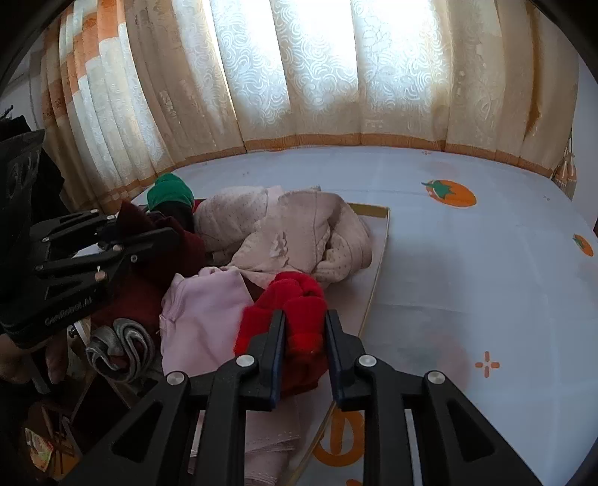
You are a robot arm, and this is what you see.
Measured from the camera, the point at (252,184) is 44 cm away.
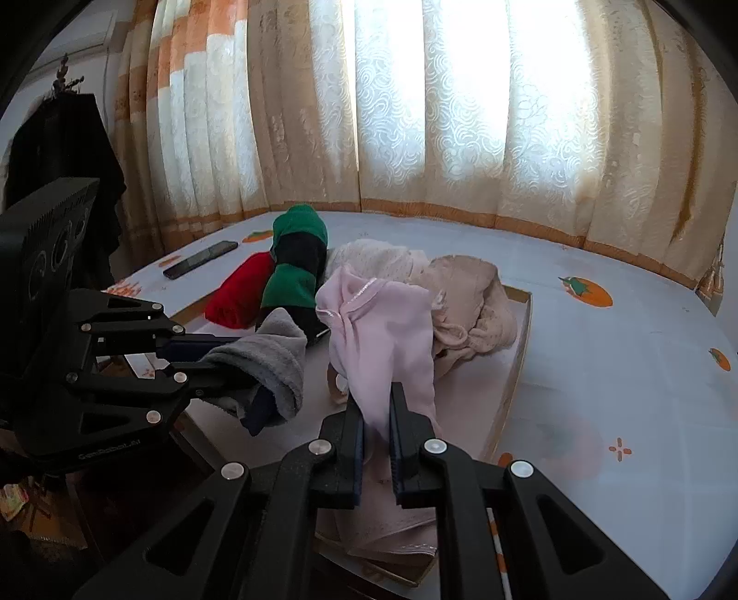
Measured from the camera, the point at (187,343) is 13 cm away.
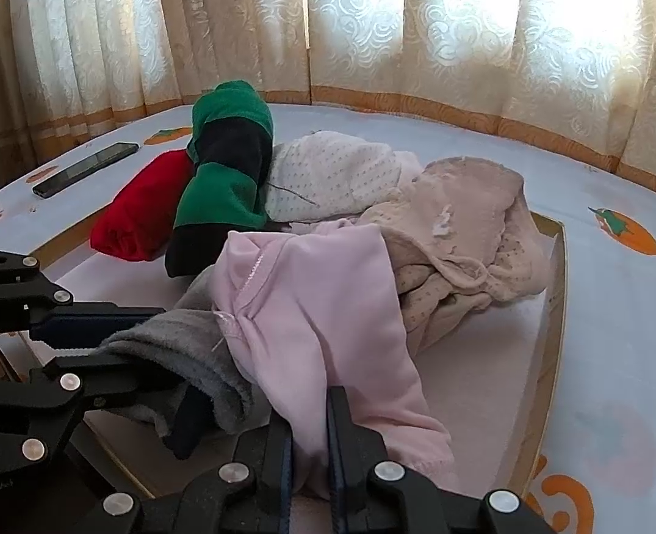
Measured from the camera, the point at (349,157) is 23 cm away.
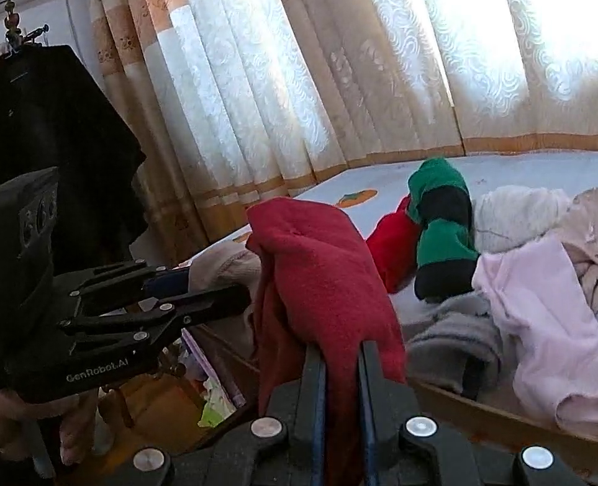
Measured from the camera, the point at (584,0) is 38 cm away.
